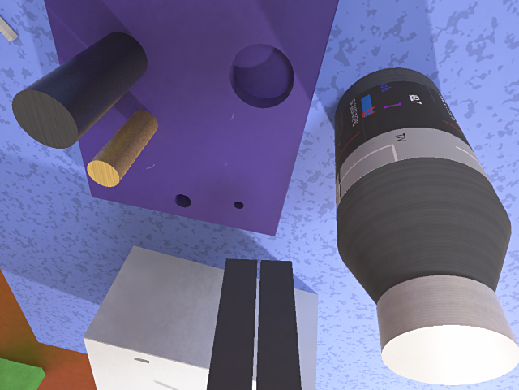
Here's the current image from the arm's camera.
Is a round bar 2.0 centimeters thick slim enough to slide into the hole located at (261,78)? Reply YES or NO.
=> YES
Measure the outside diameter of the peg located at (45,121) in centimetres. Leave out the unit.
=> 2.1
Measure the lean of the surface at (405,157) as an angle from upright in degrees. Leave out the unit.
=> 2
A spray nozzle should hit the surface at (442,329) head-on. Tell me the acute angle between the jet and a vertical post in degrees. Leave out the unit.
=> 2
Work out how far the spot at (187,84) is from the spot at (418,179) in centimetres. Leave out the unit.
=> 10.9
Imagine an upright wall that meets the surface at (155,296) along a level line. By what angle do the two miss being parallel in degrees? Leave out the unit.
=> 0
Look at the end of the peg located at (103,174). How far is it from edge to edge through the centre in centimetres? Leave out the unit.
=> 1.4
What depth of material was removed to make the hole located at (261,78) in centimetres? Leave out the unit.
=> 1.0
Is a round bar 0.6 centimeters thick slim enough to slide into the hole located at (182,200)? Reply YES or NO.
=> YES
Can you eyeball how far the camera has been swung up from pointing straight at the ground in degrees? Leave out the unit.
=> 42
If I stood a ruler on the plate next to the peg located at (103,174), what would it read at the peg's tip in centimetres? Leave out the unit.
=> 4.3
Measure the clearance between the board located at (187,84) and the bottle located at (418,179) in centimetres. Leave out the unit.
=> 1.4
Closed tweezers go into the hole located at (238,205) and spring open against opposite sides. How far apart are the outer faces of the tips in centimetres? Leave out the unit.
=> 0.6
